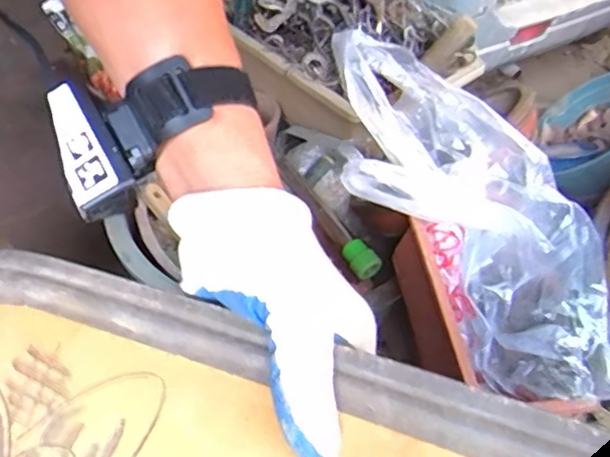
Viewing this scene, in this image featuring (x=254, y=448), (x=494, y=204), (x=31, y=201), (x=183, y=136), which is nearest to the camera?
(x=254, y=448)

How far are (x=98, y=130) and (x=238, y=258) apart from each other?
96 millimetres

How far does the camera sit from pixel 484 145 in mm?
680

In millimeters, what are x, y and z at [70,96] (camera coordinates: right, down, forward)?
(-122, -68, 294)

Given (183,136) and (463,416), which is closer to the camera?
(463,416)

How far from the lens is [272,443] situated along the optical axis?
0.810 ft

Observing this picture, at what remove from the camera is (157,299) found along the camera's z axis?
0.283m

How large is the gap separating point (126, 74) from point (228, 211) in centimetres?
8.8

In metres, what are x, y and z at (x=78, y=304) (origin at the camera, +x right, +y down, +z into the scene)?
(-0.113, 0.038, 0.286)

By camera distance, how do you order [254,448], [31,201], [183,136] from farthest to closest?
1. [31,201]
2. [183,136]
3. [254,448]

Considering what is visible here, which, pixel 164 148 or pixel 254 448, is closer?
pixel 254 448

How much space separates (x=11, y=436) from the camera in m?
0.258

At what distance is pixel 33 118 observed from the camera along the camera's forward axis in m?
1.553

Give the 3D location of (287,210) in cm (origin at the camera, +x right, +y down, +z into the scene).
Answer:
(-0.9, -0.9, 27.7)

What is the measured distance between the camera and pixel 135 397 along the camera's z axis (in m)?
0.260

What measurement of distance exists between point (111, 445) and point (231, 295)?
8.3 centimetres

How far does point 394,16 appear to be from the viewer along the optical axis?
83.9cm

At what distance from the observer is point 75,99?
29.4cm

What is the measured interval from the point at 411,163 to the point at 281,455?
17.53 inches

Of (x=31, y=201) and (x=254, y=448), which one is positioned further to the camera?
(x=31, y=201)

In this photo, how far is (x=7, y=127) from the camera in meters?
1.539

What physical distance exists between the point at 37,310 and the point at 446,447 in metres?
0.206

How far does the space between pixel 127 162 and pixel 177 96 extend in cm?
4.4
